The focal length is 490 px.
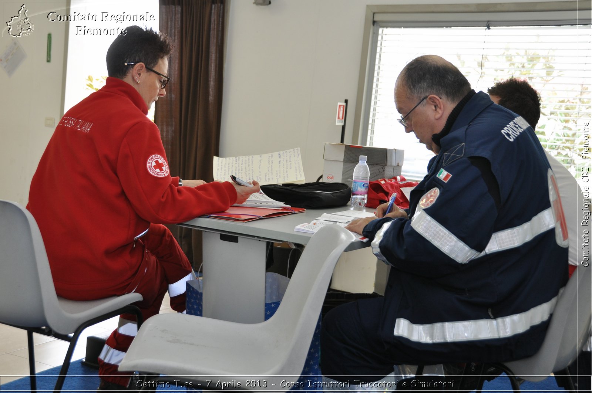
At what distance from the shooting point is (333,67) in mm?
3805

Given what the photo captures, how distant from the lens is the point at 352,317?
4.52 feet

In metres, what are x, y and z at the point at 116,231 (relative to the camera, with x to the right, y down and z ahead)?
(-0.56, 0.11, 1.53)

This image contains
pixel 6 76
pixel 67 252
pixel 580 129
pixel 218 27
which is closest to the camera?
pixel 67 252

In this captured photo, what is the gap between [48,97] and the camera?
4.89 meters

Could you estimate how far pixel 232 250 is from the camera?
61.1 inches

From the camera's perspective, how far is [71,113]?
1.61 metres

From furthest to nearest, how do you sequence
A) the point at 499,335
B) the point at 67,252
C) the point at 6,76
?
the point at 6,76, the point at 67,252, the point at 499,335

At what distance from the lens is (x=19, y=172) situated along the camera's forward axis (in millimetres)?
5066

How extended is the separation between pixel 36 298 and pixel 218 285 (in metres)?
0.52

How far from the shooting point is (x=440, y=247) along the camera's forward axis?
46.8 inches

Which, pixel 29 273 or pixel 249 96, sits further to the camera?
pixel 249 96

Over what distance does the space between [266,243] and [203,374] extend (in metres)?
0.53

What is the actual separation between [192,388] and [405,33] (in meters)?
3.20

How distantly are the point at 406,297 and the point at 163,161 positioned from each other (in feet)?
2.73

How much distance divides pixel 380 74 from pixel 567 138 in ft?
4.49

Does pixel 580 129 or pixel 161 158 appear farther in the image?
pixel 580 129

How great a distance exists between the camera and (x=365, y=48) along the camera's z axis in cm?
364

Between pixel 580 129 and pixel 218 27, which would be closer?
pixel 580 129

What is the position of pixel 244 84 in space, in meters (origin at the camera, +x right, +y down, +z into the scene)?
(-0.44, -0.95, 4.13)

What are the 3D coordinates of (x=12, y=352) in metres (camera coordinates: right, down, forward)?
(-1.29, 0.71, 2.23)

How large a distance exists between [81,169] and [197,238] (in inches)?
104

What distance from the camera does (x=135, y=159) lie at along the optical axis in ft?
4.85
